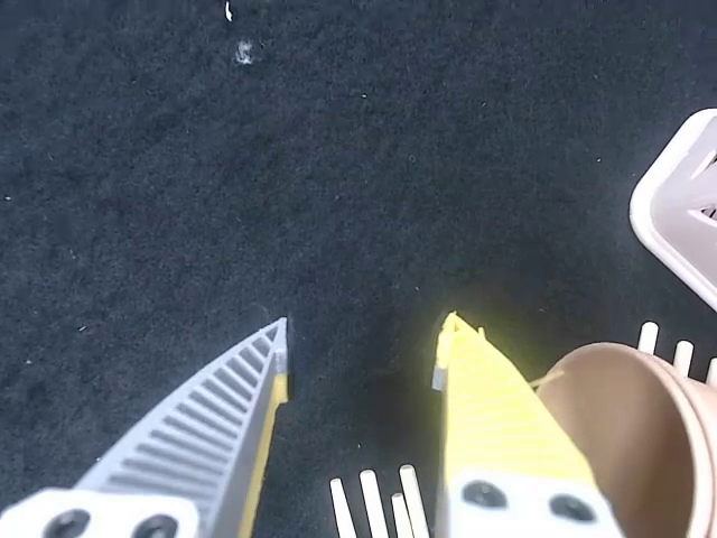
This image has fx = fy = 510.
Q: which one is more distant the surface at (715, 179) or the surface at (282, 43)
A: the surface at (282, 43)
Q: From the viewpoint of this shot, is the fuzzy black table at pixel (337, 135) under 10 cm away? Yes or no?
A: no
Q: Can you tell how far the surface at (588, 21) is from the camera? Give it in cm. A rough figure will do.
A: about 21 cm
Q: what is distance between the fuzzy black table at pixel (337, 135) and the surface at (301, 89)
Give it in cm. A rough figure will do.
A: about 2 cm
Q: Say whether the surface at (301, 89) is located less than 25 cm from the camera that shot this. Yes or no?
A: yes
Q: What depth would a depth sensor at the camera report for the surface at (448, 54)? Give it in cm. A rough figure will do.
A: about 20 cm
